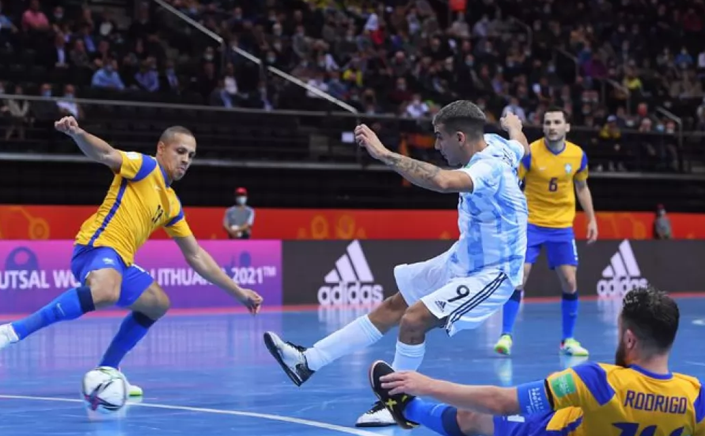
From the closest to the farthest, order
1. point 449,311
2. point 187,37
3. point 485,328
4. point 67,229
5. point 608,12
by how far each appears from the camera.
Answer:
1. point 449,311
2. point 485,328
3. point 67,229
4. point 187,37
5. point 608,12

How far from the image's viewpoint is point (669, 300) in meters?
5.59

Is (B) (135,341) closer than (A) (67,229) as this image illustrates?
Yes

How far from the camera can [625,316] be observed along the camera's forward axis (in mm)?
5591

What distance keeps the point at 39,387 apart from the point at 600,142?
1855cm

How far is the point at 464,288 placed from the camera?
25.0ft

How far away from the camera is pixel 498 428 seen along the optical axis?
626 centimetres

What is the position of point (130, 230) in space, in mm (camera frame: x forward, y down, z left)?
(8831, 94, 1620)

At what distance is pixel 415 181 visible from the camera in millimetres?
6913

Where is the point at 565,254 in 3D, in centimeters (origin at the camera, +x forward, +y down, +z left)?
(1276, 38, -225)

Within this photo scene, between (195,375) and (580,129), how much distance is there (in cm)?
1674

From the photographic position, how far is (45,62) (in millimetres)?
21740

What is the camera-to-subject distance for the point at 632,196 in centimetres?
2720

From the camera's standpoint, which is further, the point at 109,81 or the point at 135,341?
the point at 109,81

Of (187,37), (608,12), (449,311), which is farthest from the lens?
(608,12)

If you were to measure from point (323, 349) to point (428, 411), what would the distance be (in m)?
1.65

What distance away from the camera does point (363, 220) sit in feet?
77.6

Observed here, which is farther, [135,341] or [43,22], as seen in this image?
[43,22]

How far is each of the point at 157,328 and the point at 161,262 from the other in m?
3.78

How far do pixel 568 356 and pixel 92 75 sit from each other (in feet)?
41.6

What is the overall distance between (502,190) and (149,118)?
1466cm

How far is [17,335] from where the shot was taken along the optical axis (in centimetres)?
794

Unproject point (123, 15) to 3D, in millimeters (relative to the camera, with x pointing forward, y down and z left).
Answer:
(25588, -4259, 4839)
